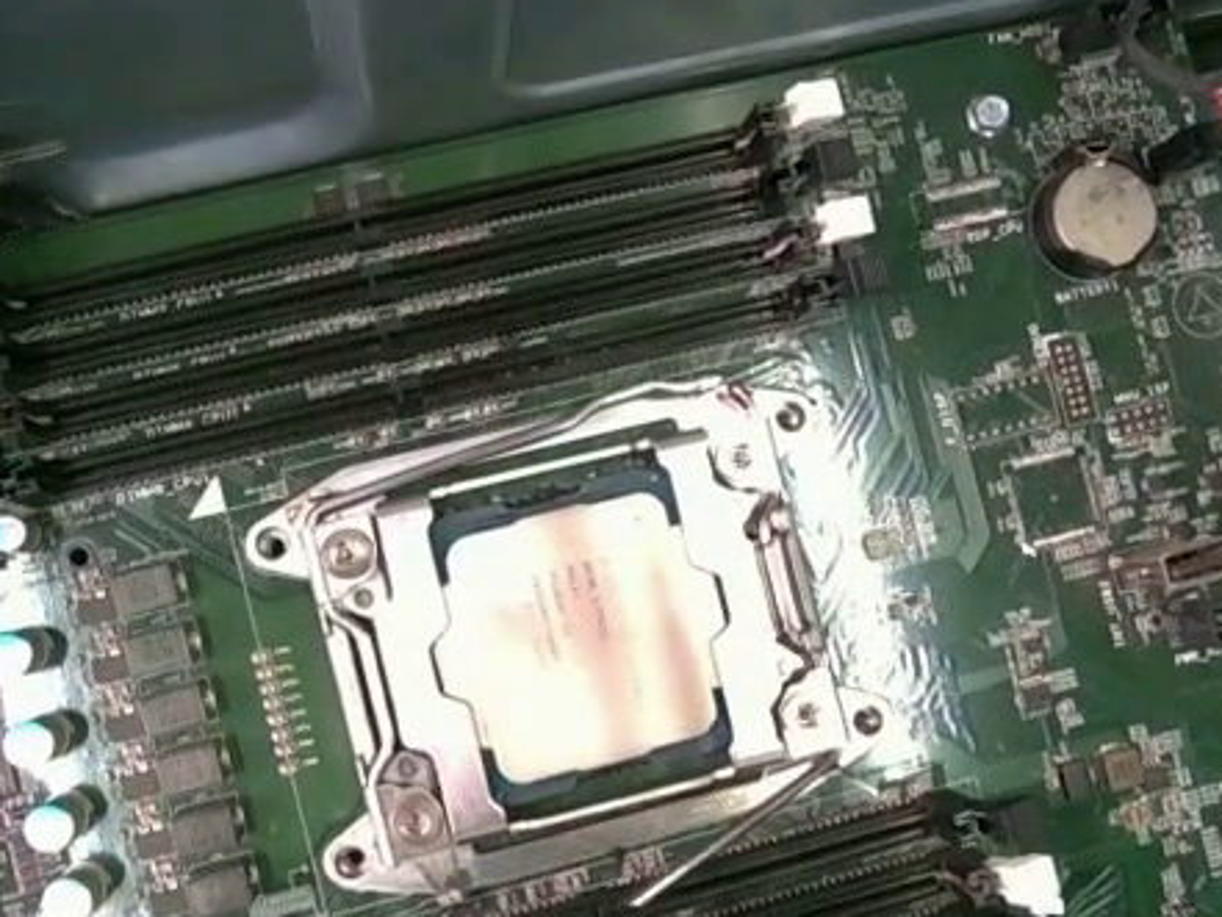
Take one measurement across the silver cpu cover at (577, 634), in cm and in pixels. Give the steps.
Actual size ≈ 8.3 cm
Edges: (341, 699), (806, 573)
Apparent size = sqrt((806 - 341)^2 + (699 - 573)^2) = 482 px
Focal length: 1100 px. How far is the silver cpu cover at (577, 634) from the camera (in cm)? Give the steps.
Depth = focal length * actual size / apparent size = 1100 * 8.3 / 482 = 18.9 cm
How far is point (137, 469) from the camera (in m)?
0.18
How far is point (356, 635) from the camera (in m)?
0.18
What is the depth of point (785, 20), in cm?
18.7
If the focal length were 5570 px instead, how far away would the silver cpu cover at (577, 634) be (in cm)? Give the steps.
Depth = focal length * actual size / apparent size = 5570 * 8.3 / 482 = 95.9 cm
